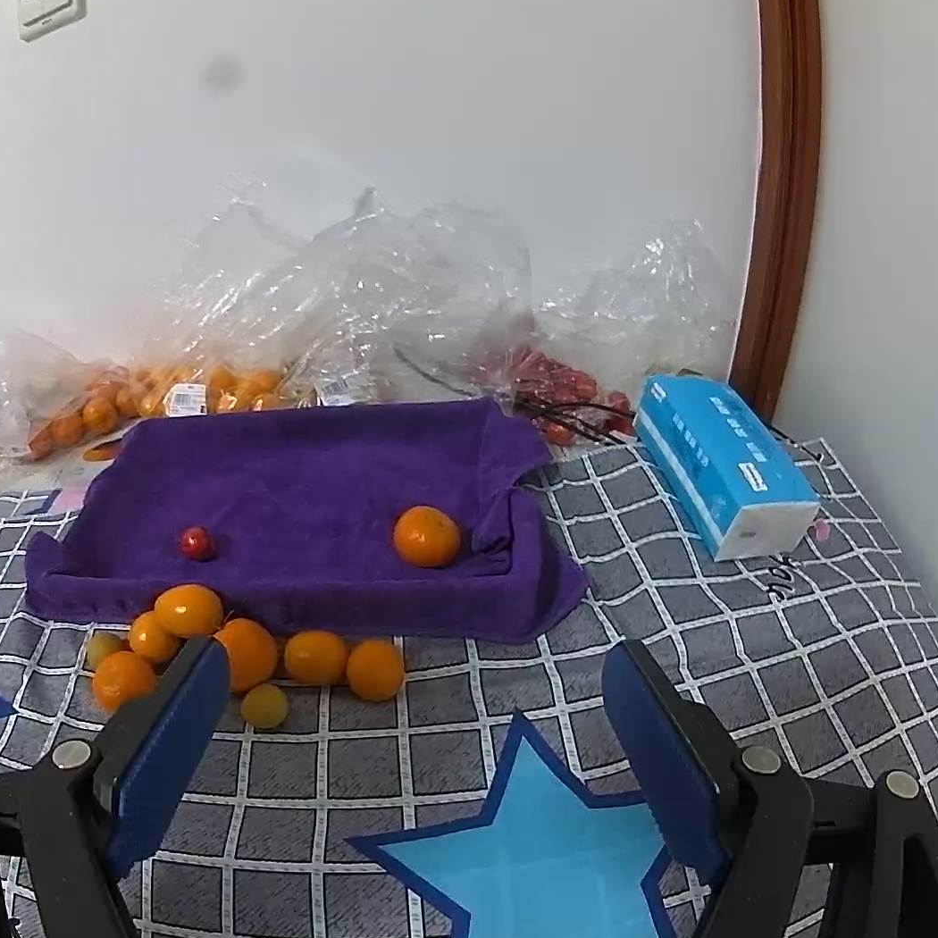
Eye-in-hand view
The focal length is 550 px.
Before I do anything, I need to know how wide the orange located at x=428, y=537 is. Measure in m. Approx. 0.043 m
Distance, the small red fruit located at x=194, y=540 to the blue tissue pack located at x=735, y=481 in m? Approx. 0.372 m
How far is the orange located at x=428, y=537 from where the picture was taken in m? Approx. 0.346 m
